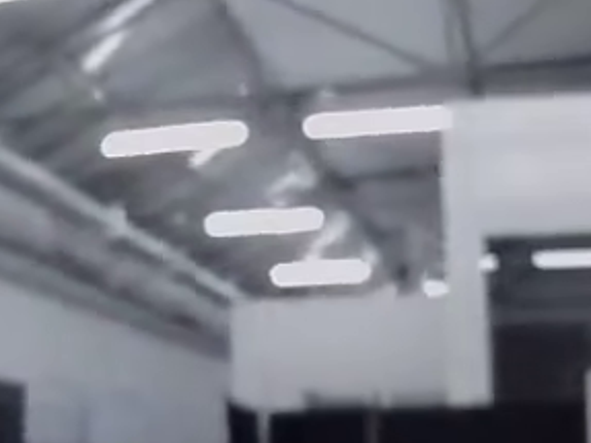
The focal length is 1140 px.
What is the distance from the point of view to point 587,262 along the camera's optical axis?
5.826m

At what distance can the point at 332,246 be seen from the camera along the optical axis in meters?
8.434

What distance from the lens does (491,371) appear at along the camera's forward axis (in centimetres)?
594.7

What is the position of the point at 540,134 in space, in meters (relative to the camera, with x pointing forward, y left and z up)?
(5.961, -1.297, 0.472)

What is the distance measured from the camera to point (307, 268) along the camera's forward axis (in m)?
8.476

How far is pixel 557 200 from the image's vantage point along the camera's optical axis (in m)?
5.844

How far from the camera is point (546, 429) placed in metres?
5.915

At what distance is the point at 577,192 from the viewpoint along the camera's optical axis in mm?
5807

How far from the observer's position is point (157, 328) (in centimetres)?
863.0

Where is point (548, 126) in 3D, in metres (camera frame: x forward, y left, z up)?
(5.953, -1.341, 0.518)

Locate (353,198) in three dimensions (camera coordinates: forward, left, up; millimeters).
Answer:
(8406, -425, 166)

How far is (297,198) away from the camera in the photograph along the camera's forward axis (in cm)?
856.3
